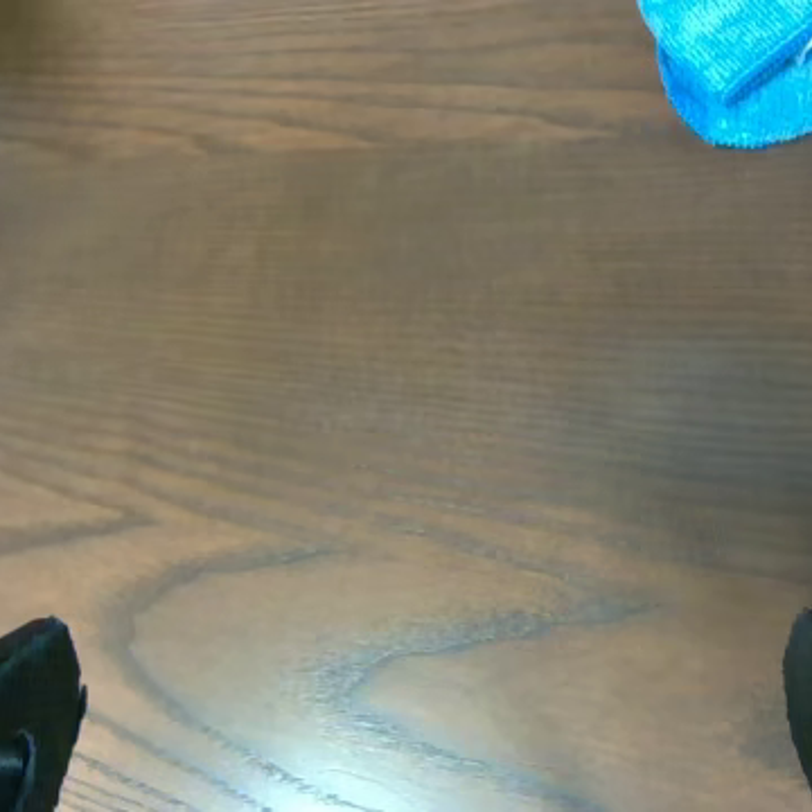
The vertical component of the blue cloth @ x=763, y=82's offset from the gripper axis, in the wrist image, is 6.8 centimeters up.
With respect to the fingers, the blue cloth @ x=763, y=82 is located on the right.
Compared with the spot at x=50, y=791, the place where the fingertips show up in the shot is higher.
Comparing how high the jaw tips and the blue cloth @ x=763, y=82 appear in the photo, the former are lower.
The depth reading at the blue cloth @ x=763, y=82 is 26.1 centimeters.
